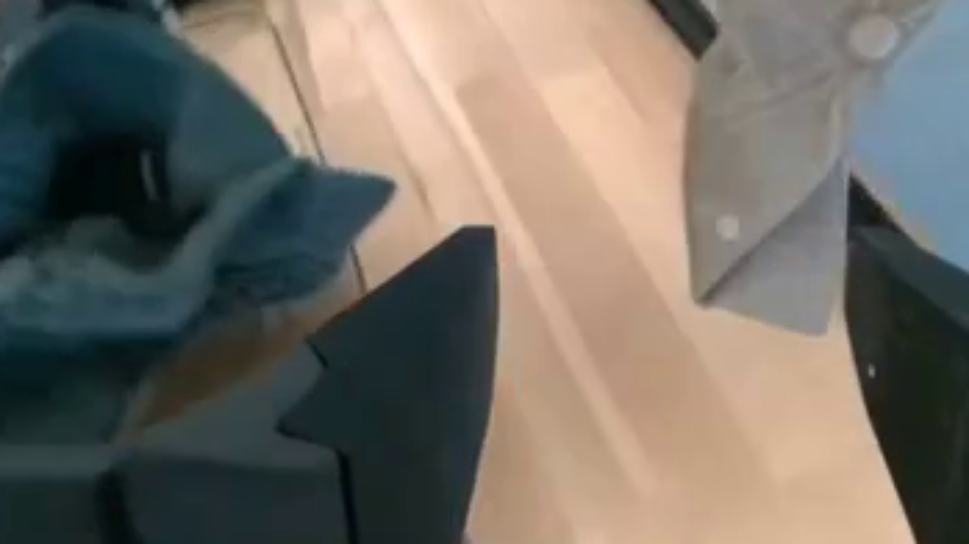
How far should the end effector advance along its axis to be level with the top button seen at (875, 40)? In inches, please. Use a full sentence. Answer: In the pointing direction, the distance still to close between the jaws and the top button seen at (875, 40) is 7.7 inches.
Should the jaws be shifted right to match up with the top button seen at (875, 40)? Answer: yep
